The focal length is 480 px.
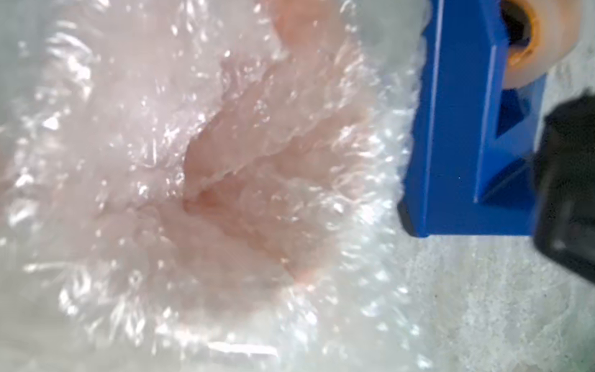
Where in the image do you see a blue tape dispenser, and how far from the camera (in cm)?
(474,62), 23.6 cm

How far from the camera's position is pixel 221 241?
121 mm

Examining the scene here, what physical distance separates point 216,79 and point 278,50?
18 mm

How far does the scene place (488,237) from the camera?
35.3cm

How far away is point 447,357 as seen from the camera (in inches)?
13.20

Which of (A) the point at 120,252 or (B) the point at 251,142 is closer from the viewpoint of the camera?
(A) the point at 120,252

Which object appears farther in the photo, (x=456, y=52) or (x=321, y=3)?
(x=456, y=52)

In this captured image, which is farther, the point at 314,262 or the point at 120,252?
the point at 314,262

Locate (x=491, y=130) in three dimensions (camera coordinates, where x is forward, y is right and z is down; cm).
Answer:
(25.4, 8.4, -2.4)

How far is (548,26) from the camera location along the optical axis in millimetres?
225

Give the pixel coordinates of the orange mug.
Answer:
(198,160)

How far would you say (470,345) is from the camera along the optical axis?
1.147 feet

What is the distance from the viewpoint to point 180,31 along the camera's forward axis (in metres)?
0.101

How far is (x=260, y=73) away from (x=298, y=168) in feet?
0.085

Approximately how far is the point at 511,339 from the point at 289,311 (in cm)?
29.9

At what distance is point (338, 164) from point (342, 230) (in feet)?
0.053

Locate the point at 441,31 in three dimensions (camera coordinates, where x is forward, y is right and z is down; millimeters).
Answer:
(237, 60, -64)

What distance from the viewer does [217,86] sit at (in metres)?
0.115

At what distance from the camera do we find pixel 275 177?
0.134m
